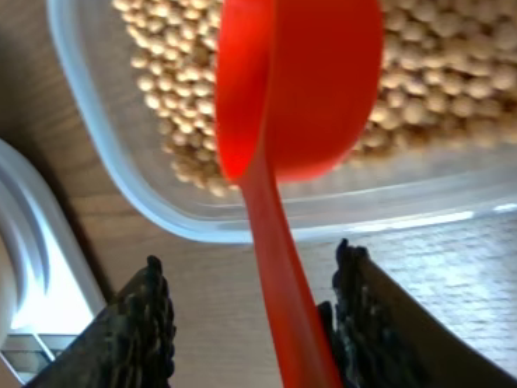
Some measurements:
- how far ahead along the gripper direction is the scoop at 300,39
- 2.7 cm.
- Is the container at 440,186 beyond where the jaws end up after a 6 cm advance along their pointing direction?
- No.
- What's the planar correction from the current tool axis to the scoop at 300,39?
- Right by 1.4 cm, then up by 4.8 cm.
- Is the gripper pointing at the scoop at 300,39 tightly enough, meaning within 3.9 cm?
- No.
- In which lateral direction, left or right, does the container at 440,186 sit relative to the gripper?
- Right.
